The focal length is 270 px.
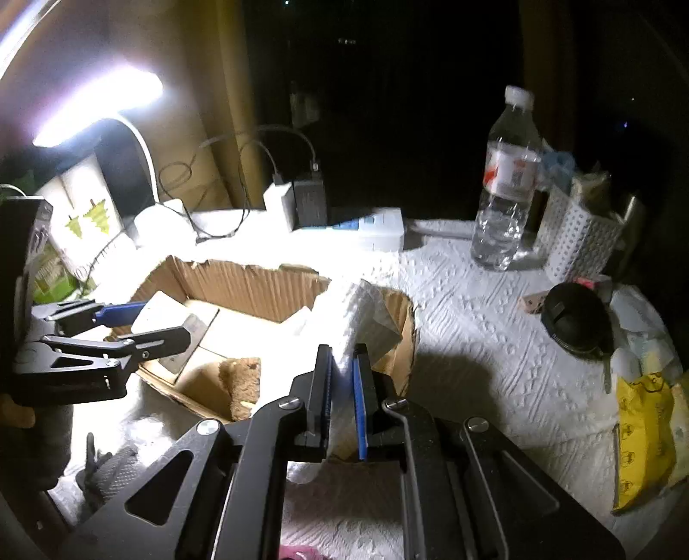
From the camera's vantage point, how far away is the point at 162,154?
0.397m

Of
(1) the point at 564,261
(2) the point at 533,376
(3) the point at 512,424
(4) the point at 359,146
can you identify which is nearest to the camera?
(3) the point at 512,424

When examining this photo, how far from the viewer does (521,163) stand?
8.05 inches

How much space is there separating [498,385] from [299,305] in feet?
0.648

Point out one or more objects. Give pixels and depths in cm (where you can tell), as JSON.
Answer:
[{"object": "lamp", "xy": [95, 108]}, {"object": "counter", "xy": [474, 328], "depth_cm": 24.5}, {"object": "white perforated basket", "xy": [577, 241]}, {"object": "water bottle", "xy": [506, 181]}]

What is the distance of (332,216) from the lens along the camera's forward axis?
0.360 metres

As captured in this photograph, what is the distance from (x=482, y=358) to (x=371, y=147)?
1.509 ft

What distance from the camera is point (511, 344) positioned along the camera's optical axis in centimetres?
22.4

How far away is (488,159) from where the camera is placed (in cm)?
23.8

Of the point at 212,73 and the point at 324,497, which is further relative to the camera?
the point at 212,73

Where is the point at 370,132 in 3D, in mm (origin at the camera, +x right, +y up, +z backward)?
(59, 305, -485)

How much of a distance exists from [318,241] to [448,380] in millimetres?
229

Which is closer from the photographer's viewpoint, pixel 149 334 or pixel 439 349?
pixel 149 334

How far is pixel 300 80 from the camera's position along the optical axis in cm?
41.6

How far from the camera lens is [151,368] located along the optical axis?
21.9cm

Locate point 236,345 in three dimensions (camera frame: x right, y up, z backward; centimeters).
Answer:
(-10.4, -6.4, -24.3)

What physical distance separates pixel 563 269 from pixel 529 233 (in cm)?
12.1

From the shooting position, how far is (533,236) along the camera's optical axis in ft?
1.145
